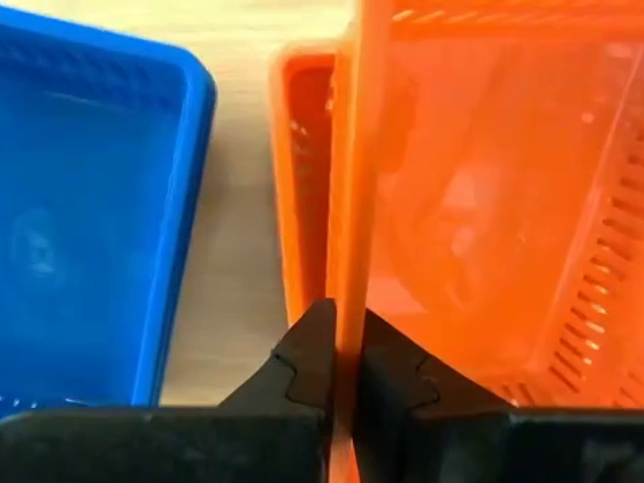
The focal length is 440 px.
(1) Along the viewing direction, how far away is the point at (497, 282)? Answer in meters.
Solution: roughly 0.202 meters
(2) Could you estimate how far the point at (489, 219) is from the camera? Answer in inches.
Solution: roughly 7.7 inches
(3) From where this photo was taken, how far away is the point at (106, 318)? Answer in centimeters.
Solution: roughly 19.8 centimeters
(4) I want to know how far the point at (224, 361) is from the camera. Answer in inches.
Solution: roughly 7.8 inches
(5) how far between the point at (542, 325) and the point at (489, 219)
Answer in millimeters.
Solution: roughly 62 millimeters
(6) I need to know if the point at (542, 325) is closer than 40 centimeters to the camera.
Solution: yes
